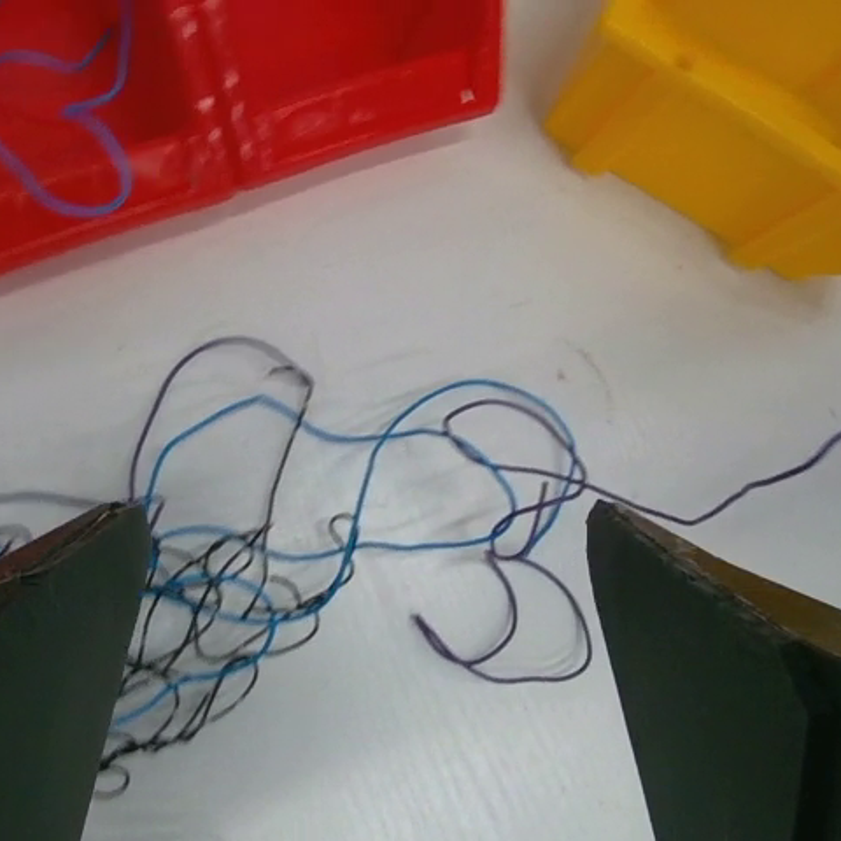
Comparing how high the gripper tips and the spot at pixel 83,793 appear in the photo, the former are higher.
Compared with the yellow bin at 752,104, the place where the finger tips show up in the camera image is lower.
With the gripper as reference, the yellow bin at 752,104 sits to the right.
